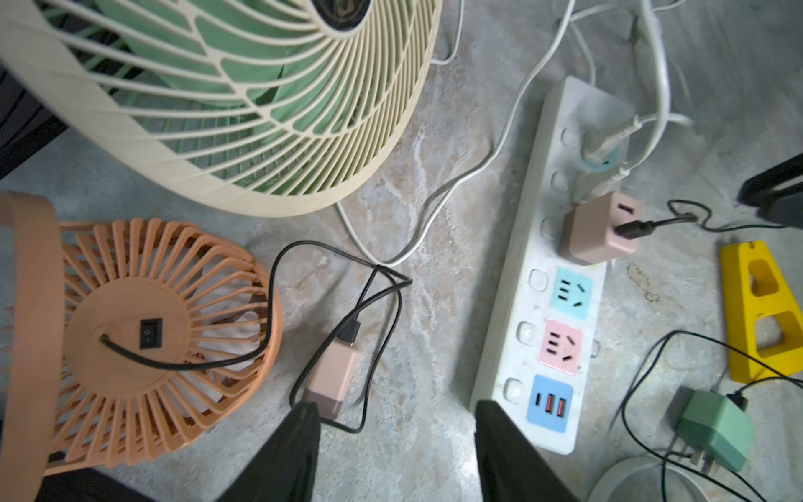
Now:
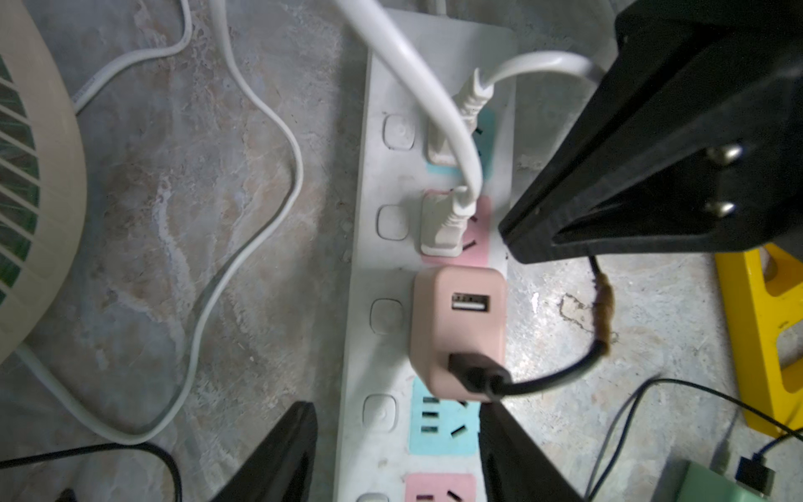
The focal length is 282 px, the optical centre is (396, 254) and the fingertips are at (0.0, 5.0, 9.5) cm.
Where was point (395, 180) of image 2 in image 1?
[563, 161]
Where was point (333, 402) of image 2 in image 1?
[491, 282]
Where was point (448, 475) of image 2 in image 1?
[568, 327]
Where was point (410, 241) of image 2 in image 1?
[568, 194]
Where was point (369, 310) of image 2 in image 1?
[541, 223]
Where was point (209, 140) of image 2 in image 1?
[450, 115]
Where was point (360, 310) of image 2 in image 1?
[536, 221]
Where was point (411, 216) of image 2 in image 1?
[570, 182]
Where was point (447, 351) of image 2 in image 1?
[615, 225]
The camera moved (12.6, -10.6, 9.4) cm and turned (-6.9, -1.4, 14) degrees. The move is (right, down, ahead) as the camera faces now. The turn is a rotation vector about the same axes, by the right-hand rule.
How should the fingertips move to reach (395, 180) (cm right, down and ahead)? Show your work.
In image 1: (563, 161)
Lens distortion: small
With the camera's turn undone = (563, 161) rotated by (6.9, 1.4, -14) degrees = (549, 78)
Disparity in x = 549 - 395 = 154 px
Pixels from centre = 549 - 396 = 153 px
Depth = (focal length * move right - pixels from centre * move ahead) / disparity = (282 * 12.6 - 153 * 9.4) / 154 = (3553.2 - 1438.2) / 154 = 2115 / 154 = 13.7 cm
Right of the camera ~ -0.1 cm
Down from the camera ~ -3.4 cm
Offset = (right, down, depth) - fingertips = (-0.1, -3.4, 13.7) - (0.0, 5.0, 9.5) = (-0.1, -8.4, 4.2) cm
Between the fingers? no
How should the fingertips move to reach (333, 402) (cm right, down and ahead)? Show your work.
In image 1: (491, 282)
Lens distortion: small
With the camera's turn undone = (491, 282) rotated by (6.9, 1.4, -14) degrees = (499, 224)
Disparity in y = 224 - 402 = -178 px
Pixels from centre = 224 - 254 = -30 px
Depth = (focal length * move down - pixels from centre * move ahead) / disparity = (282 * (-10.6) - (-30) * 9.4) / (-178) = (-2989.2 - (-282)) / (-178) = -2707.2 / (-178) = 15.2 cm
Right of the camera ~ -3.4 cm
Down from the camera ~ 7.4 cm
Offset = (right, down, depth) - fingertips = (-3.4, 7.4, 15.2) - (0.0, 5.0, 9.5) = (-3.4, 2.4, 5.7) cm
Between the fingers? no
